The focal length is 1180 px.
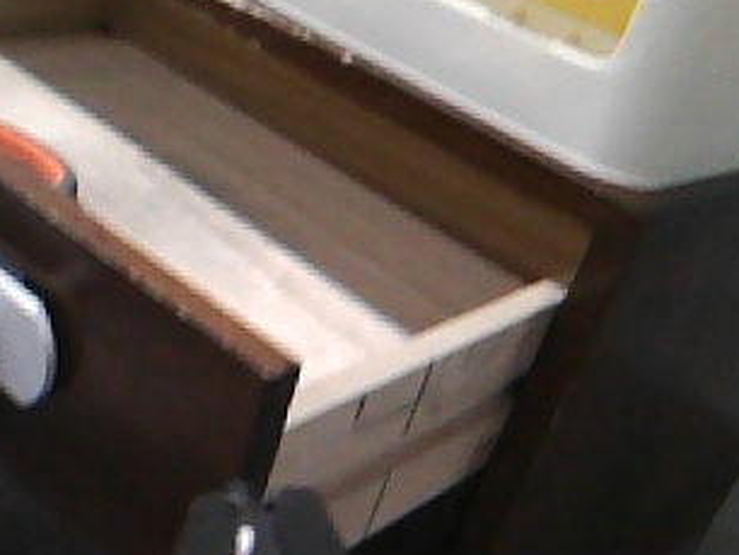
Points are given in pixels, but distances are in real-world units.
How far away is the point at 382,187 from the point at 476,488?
0.513ft

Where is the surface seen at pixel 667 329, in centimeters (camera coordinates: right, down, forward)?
(9.0, 1.6, 37.3)

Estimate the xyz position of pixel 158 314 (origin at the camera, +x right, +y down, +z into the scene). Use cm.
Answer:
(-4.4, 0.8, 24.2)

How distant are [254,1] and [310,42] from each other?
3.0 centimetres

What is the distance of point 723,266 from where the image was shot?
38.3 cm

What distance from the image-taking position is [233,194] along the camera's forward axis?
44.4cm

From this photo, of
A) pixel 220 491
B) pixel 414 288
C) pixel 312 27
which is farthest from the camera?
pixel 414 288

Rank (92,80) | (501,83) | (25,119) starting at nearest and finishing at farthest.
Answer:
(501,83), (25,119), (92,80)

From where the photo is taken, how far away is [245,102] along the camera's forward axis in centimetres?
51.3

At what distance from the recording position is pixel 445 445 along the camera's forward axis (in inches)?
12.57

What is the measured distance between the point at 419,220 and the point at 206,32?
13.5cm

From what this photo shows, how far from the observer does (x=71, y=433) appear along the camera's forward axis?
0.888 feet

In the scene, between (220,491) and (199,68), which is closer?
(220,491)

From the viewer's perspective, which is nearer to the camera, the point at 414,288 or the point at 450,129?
the point at 450,129

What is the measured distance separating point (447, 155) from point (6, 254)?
0.134m

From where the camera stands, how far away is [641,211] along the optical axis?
316mm

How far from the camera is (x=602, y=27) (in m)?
0.323

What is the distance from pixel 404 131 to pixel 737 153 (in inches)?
3.90

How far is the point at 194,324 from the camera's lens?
9.28 inches

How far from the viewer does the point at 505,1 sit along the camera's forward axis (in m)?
0.340

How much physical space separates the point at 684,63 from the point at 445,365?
10.1 centimetres

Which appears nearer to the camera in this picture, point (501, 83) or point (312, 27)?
point (501, 83)

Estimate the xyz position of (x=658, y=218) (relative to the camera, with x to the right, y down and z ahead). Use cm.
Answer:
(7.5, -1.6, 32.0)
